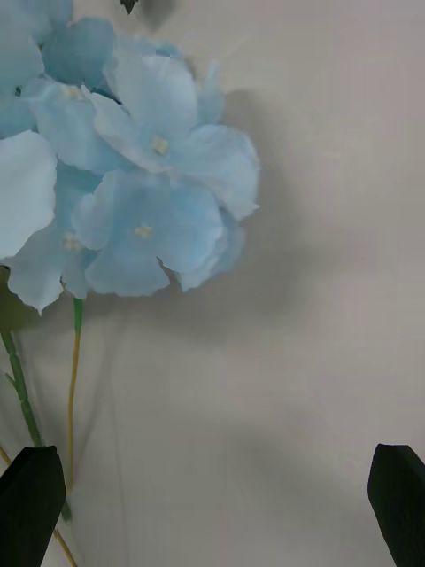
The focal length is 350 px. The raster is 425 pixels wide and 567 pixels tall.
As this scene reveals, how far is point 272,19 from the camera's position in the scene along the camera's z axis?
14.0cm

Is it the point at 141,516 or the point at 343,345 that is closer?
the point at 343,345

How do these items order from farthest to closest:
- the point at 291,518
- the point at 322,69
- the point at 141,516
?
the point at 141,516, the point at 291,518, the point at 322,69

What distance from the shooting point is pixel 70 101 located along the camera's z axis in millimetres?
96

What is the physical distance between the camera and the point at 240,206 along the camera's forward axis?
11.1 cm

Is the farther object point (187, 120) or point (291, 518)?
point (291, 518)

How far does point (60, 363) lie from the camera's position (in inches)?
9.08

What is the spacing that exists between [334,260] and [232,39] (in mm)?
105

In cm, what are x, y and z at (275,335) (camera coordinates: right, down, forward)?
(3.1, 2.3, 16.0)

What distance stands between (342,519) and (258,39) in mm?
214

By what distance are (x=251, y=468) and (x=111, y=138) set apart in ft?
0.536

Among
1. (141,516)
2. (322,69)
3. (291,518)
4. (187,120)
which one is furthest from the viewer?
(141,516)

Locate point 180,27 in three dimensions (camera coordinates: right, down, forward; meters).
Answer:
(-0.013, -0.118, 0.159)

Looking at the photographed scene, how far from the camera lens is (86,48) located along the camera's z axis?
0.121 metres

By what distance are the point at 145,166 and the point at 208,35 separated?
0.316 ft

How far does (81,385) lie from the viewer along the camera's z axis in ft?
0.737

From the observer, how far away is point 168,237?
10.9 centimetres

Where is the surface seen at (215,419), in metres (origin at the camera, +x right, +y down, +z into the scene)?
(0.004, 0.070, 0.181)

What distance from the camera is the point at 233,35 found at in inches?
5.84

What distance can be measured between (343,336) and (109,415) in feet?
0.493

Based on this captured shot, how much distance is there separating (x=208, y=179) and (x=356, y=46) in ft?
0.272

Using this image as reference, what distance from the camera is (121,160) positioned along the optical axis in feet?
0.323

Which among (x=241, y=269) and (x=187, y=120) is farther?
(x=241, y=269)
